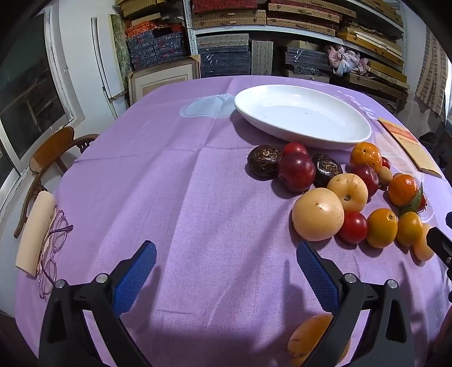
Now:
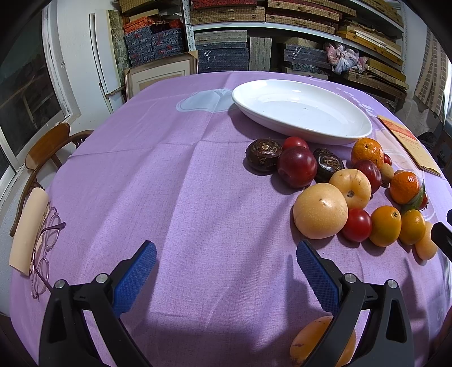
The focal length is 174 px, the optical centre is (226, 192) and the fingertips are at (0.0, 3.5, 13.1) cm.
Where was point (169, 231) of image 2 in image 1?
[175, 233]
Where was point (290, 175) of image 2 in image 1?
[289, 180]
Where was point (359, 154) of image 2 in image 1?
[357, 158]
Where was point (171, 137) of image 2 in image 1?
[175, 143]
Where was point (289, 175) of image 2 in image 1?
[289, 180]
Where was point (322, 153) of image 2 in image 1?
[321, 158]
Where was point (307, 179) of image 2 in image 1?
[305, 184]
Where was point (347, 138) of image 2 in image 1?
[345, 143]
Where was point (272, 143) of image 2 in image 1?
[272, 149]
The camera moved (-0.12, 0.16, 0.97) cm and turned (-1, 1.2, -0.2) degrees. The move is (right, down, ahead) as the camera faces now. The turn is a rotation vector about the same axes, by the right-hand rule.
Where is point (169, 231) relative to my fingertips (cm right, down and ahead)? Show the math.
Match in image 1: (175, 233)
Lens distortion: small
With the camera's turn undone = (175, 233) rotated by (1, -1.2, 0.2) degrees = (171, 230)
Parallax in x = 171 - 169 = 2 px, too small to triangulate
Depth ≈ 14.4 cm
Right of the camera ≈ -5.0 cm
Down from the camera ≈ 3.5 cm
Offset = (right, down, depth) - fingertips = (-5.0, 3.5, 14.4) - (0.0, 3.5, 13.1) = (-5.0, 0.0, 1.3) cm
If I closed now, would that point be between the fingertips? maybe
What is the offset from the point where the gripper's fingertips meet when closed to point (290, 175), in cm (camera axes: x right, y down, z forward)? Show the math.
Match in image 1: (289, 180)
Lens distortion: small
With the camera's turn undone = (289, 180) rotated by (1, -1.2, 0.2) degrees = (285, 177)
Parallax in x = 285 - 290 = -5 px, too small to triangulate
Depth ≈ 15.3 cm
Right of the camera ≈ 5.9 cm
Down from the camera ≈ -1.5 cm
Offset = (right, down, depth) - fingertips = (5.9, -1.5, 15.3) - (0.0, 3.5, 13.1) = (5.9, -5.0, 2.2) cm
If I closed now, would that point be between the fingertips? no
